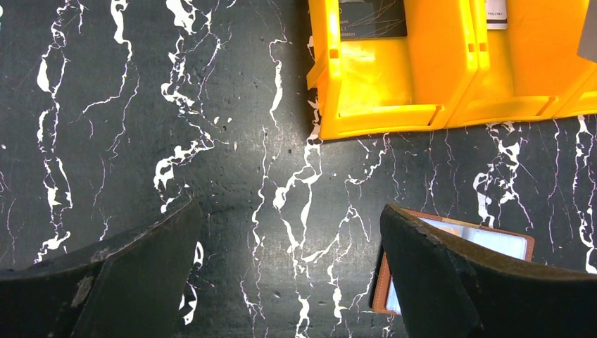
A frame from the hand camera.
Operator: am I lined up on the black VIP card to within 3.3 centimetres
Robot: No
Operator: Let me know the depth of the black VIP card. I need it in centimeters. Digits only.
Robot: 30.2
